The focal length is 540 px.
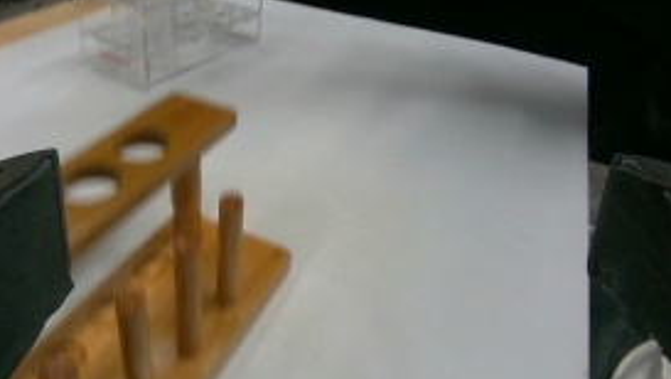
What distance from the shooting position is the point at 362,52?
53.2 centimetres

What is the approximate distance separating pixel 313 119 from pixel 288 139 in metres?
0.036

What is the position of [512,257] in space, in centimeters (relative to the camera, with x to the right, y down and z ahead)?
(9.8, 3.7, 31.3)

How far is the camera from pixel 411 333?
0.850 ft

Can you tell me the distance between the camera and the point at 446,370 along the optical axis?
0.246m

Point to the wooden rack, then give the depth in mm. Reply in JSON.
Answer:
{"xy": [153, 262], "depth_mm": 249}

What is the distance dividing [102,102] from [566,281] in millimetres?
339

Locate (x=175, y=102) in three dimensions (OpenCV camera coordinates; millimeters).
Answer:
(-73, -40, 236)

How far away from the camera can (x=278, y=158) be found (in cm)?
36.4

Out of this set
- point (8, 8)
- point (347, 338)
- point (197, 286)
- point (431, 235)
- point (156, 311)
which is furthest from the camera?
point (8, 8)

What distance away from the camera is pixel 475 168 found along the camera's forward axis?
1.257 ft

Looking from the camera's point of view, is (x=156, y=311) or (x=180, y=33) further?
(x=180, y=33)

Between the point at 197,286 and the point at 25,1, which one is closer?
the point at 197,286

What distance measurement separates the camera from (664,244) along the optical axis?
0.261 ft

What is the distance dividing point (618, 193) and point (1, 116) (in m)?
0.400

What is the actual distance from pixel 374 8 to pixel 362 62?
0.582 m

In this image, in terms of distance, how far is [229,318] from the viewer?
0.231 m

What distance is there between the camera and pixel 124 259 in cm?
27.0
